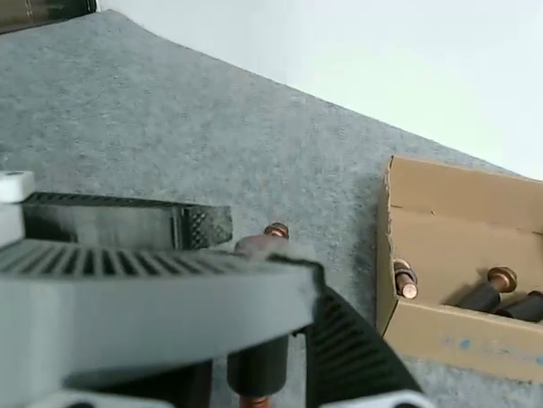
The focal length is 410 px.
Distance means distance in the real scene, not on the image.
direct distance the point at (x=464, y=201)–the point at (x=93, y=118)	38 centimeters
the point at (x=464, y=201) depth	34 centimeters
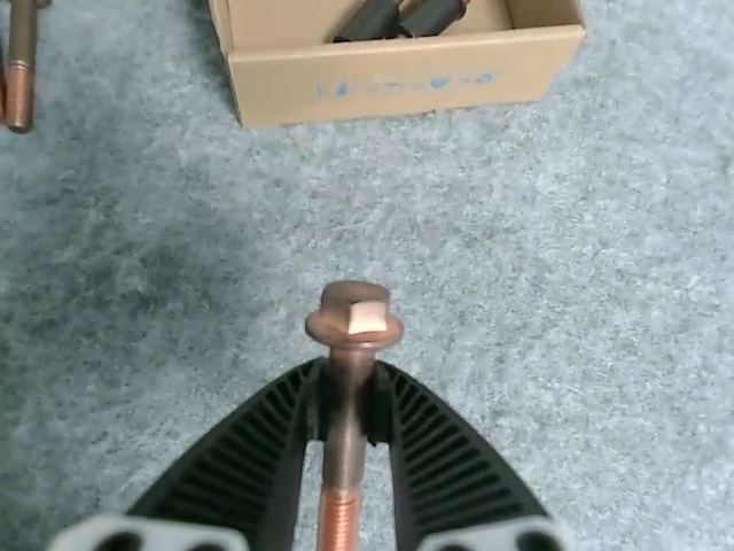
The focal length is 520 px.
direct distance the point at (x=423, y=328)–the point at (x=455, y=61)	12 centimeters
the point at (x=455, y=61) depth	22 centimeters
